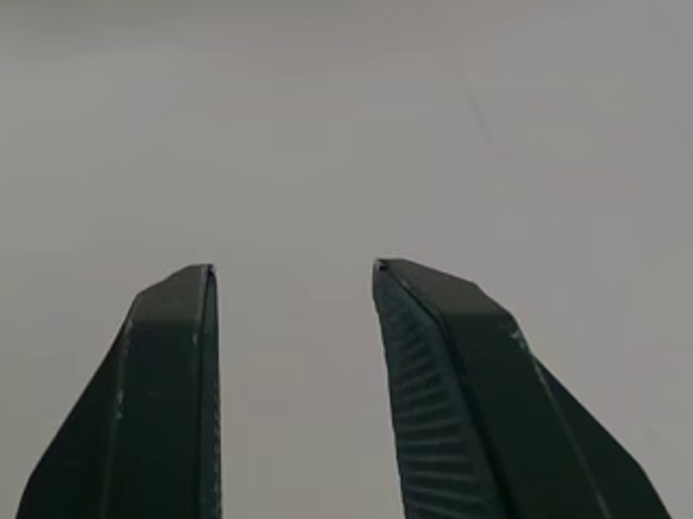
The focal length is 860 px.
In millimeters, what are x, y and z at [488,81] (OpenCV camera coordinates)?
(55, -70, 342)

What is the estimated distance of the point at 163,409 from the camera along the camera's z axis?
70 mm

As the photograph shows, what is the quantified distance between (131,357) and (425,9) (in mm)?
288

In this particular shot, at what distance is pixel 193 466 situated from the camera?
0.066 meters

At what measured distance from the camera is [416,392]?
8.6 cm

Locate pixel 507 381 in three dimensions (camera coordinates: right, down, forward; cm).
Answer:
(1.3, 1.0, 7.5)

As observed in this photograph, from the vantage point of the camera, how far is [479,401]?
7.3 centimetres

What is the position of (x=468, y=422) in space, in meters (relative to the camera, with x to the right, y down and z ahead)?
(0.009, 0.013, 0.072)

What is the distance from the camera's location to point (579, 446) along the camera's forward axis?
72 millimetres

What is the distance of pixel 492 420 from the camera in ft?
0.236

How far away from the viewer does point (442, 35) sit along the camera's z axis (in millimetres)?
338

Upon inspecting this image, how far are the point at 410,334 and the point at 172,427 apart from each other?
2.8 centimetres

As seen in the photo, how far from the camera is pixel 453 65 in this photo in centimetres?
33.6

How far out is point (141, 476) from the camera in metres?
0.065
